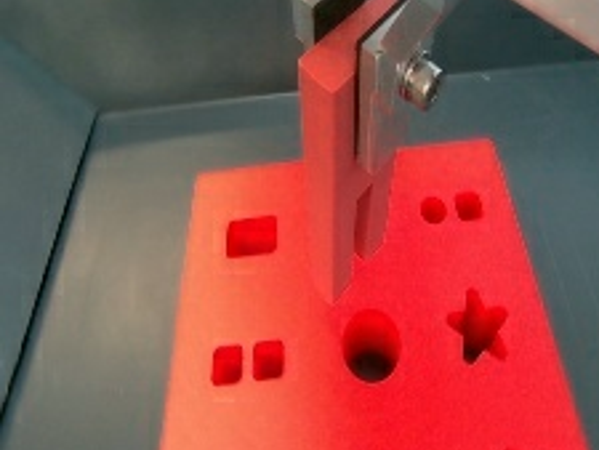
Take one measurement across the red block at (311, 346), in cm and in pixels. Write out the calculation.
True span ≈ 22.5 cm
Endpoints: (177, 346), (552, 346)
Span in the image = 552 − 177 = 375 px
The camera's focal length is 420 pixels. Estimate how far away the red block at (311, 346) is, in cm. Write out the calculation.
Distance = focal length × true span ÷ span in the image = 420 × 22.5 ÷ 375 = 25.2 cm
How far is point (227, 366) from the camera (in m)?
0.260
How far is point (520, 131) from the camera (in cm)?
38.6
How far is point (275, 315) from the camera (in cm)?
26.0
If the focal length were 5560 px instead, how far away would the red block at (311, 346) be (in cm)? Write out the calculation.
Distance = focal length × true span ÷ span in the image = 5560 × 22.5 ÷ 375 = 333.6 cm
